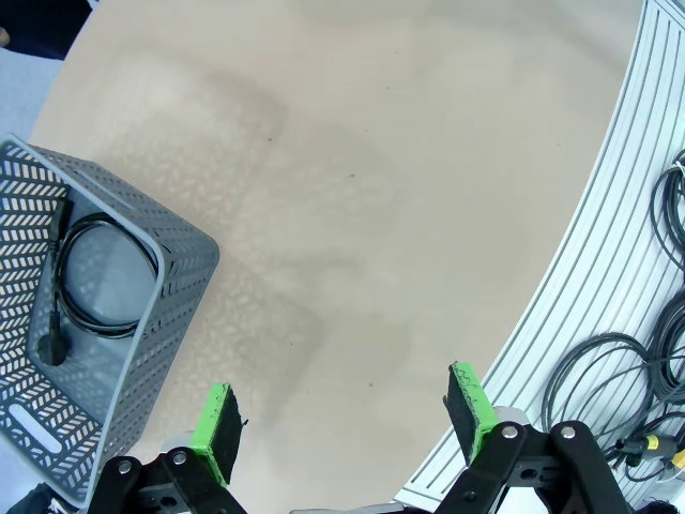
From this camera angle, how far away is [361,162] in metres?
0.337

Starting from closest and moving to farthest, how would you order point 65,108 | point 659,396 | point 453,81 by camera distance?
point 453,81 → point 65,108 → point 659,396

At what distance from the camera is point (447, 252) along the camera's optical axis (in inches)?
13.49

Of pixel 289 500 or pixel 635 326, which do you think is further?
pixel 635 326

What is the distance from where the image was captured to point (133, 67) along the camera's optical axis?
1.101ft

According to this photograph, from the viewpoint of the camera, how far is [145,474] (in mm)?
82

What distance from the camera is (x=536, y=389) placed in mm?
498

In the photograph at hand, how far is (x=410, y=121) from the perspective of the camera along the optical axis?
0.330 m

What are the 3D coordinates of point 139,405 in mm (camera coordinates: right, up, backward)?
(-192, -135, -316)

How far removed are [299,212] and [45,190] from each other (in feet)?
0.896

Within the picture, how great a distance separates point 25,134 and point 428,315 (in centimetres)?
166.4

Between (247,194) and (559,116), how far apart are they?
312mm

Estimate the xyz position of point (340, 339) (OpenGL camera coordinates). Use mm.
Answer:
(-1, -72, -357)

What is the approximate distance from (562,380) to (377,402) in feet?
1.038

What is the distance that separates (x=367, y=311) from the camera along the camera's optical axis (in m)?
0.353

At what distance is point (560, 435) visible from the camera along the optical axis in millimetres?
85

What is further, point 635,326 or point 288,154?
point 635,326
